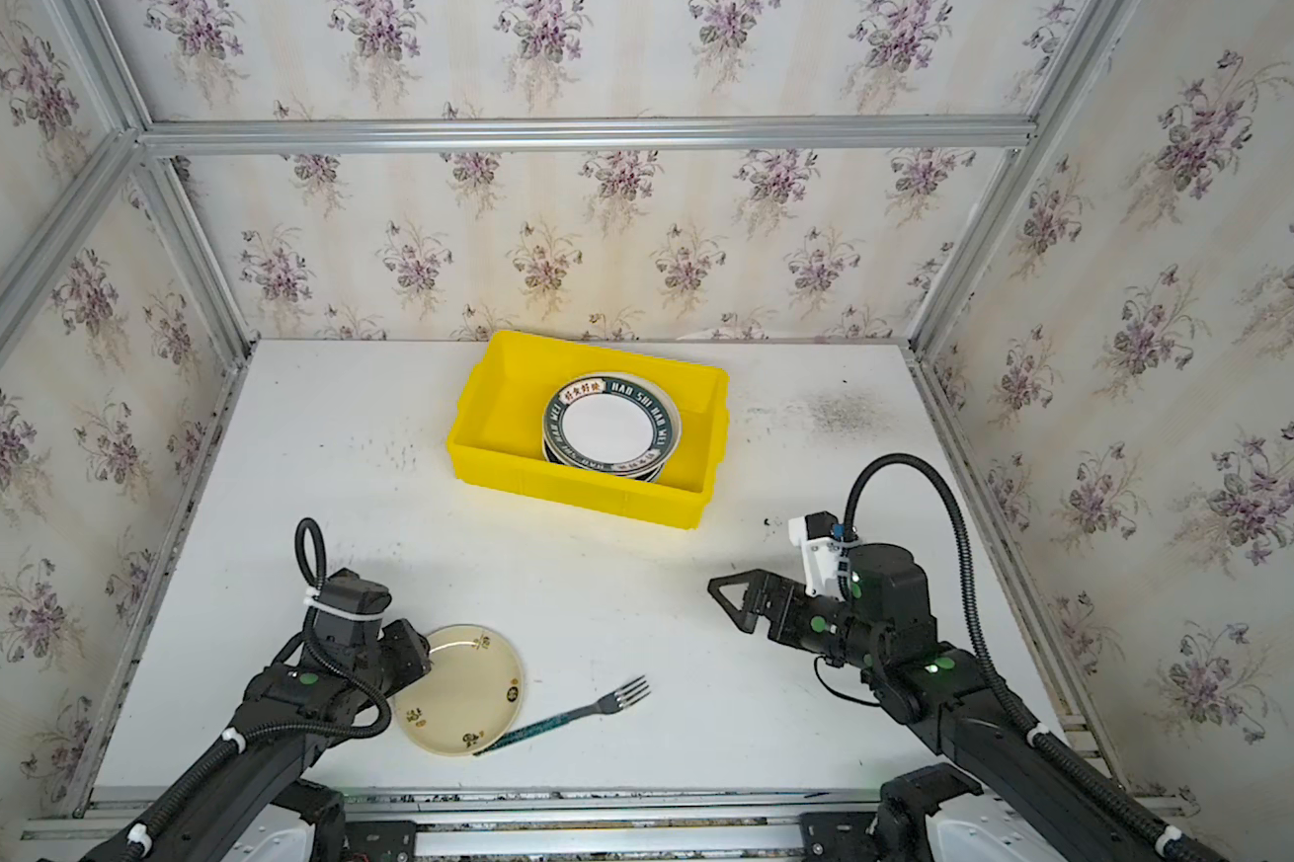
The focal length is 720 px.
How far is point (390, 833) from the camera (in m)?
0.751
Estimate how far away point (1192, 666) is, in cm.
77.8
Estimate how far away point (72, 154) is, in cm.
86.0
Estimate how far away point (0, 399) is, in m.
0.752
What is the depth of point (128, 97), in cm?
91.2
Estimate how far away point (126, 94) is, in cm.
90.8
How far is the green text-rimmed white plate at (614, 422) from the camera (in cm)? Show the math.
Edge pixels: (546, 409), (681, 436)
True span ≈ 19.6 cm
Apparent span = √((681 - 546)² + (436 - 409)²) = 138 px
Depth = focal length · true span / apparent span = 720 · 19.6 / 138 = 102.3 cm
